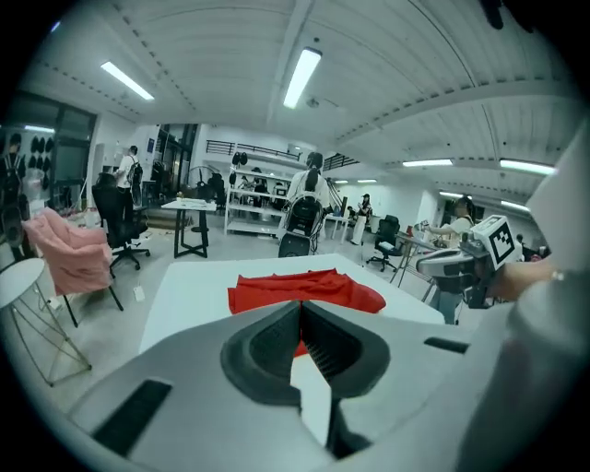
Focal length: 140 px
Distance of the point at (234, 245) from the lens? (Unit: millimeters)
2477 millimeters
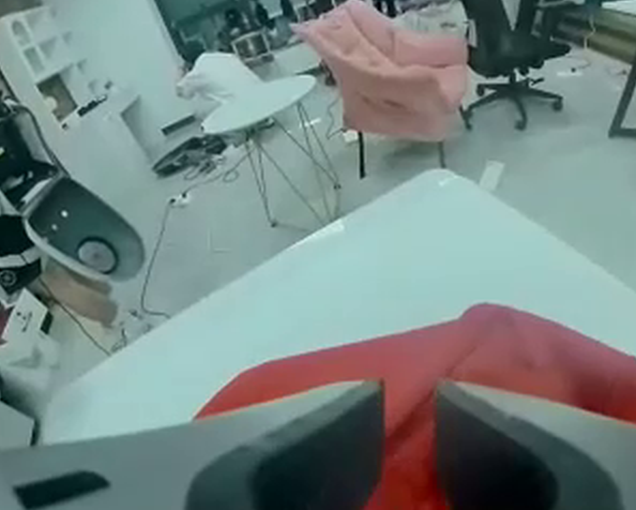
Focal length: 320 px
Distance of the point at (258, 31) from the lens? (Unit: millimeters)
3317 millimeters
